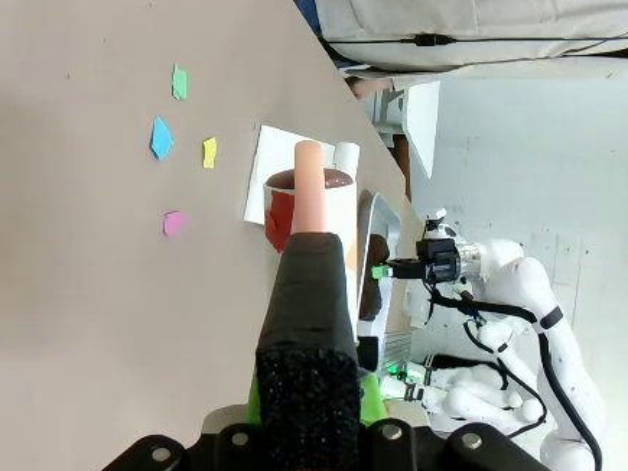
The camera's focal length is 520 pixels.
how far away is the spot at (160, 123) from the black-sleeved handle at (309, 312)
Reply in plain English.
Measured point to point, the black-sleeved handle at (309, 312) and the spot at (160, 123) are 30.5 centimetres apart.
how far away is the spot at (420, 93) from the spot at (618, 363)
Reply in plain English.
Measured point to point, the spot at (618, 363) and the spot at (420, 93) are 283.4 centimetres apart.
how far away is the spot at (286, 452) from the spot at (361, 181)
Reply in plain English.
Measured point to point, the spot at (361, 181) and the spot at (286, 452) are 86.0 centimetres apart.
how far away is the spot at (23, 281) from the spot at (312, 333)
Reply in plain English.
Measured point to point, the spot at (312, 333) and the spot at (23, 281) are 23.7 centimetres apart.
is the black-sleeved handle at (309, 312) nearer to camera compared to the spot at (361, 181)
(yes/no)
yes
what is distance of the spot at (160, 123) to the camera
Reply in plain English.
From the viewpoint of this photo, the spot at (160, 123) is 37.5 centimetres away.
